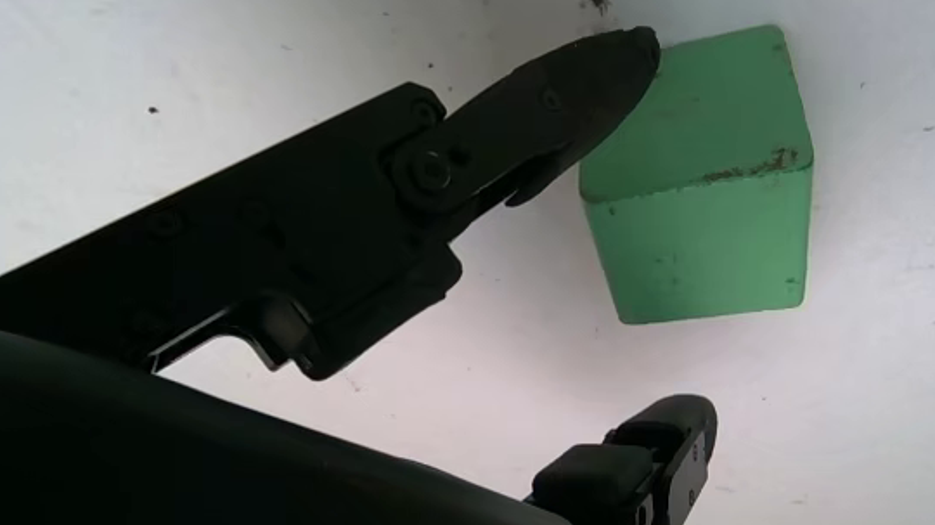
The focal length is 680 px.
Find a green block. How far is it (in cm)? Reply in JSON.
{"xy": [698, 189], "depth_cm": 13.7}
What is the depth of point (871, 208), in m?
0.205
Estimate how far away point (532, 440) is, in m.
0.374
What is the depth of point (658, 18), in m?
0.156
